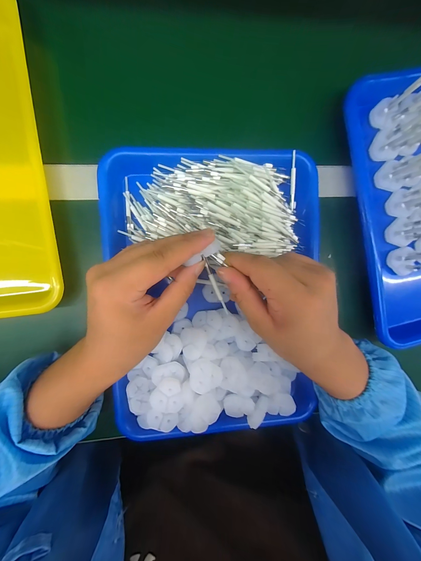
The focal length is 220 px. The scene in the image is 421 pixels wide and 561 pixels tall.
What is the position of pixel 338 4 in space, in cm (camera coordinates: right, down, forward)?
(30.0, -64.9, 51.5)

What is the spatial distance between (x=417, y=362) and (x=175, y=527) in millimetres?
495

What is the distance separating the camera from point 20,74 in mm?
221

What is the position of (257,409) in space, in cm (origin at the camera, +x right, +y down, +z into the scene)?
(5.5, 14.9, 25.3)

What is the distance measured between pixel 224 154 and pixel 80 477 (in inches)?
15.51

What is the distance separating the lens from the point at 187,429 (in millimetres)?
251

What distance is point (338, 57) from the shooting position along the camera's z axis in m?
0.565

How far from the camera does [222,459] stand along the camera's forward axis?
0.971 feet

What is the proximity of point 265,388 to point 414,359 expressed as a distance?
37.9 centimetres

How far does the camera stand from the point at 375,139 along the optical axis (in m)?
0.276

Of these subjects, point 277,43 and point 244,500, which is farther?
point 277,43

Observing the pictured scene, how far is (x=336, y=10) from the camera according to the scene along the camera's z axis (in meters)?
0.522

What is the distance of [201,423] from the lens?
0.782ft

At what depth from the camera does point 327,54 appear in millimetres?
573

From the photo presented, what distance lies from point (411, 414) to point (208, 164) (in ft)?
1.110

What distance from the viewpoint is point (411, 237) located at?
11.10 inches

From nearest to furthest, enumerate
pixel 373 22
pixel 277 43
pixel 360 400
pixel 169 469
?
pixel 360 400 → pixel 169 469 → pixel 373 22 → pixel 277 43

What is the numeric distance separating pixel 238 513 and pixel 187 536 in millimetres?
56

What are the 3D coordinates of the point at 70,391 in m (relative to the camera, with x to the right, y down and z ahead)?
(-0.123, 0.097, 0.193)

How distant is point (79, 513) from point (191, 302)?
226 mm

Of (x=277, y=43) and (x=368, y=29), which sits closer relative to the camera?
(x=368, y=29)

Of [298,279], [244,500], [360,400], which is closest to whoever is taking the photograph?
[298,279]

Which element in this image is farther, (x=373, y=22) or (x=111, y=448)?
(x=373, y=22)
